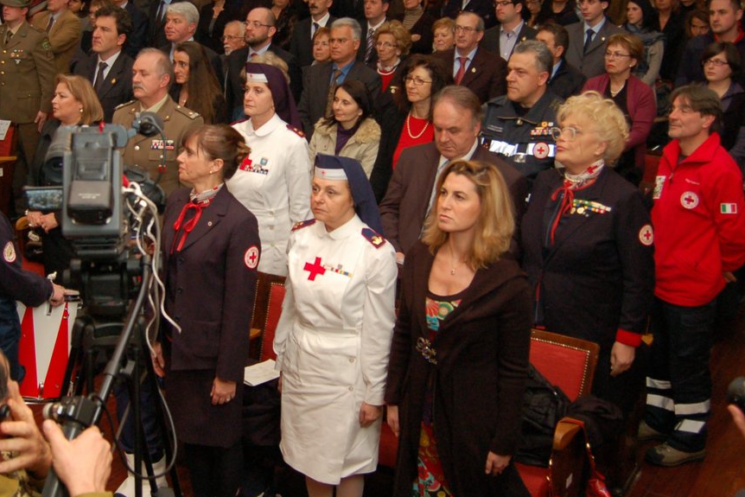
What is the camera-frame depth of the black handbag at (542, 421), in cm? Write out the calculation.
Edge pixels: (535, 368), (519, 462)
Physical span across the view ≈ 31.4 cm
Span in pixels = √((535 − 519)² + (462 − 368)²) = 95 px
Focal length ≈ 1000 px
Distance from the camera = focal length × physical span / span in pixels = 1000 × 31.4 / 95 = 330.5 cm
